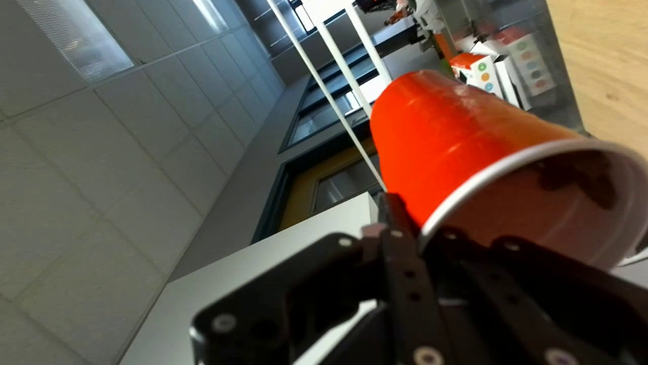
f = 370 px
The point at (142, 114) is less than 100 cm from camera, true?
no
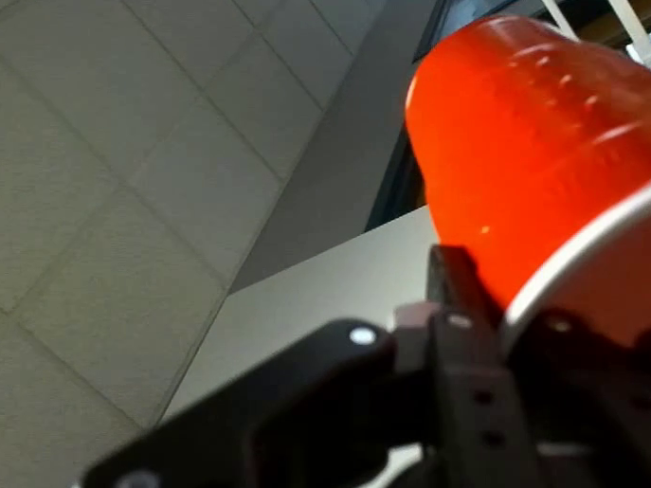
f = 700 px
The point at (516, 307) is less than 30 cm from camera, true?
yes
